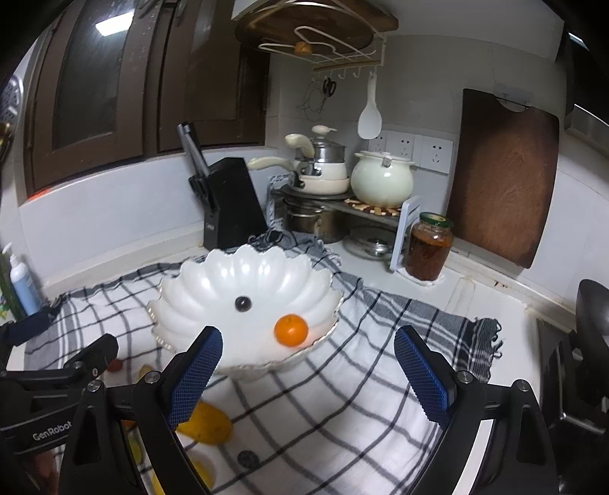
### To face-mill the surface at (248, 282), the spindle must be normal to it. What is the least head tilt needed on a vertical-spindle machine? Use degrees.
37

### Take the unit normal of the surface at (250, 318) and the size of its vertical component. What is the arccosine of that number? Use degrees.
3

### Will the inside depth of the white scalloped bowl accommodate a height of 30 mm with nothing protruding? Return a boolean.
True

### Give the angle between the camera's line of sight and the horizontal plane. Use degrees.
25

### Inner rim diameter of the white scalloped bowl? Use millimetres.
273

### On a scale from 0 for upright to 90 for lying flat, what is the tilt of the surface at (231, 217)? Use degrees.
1

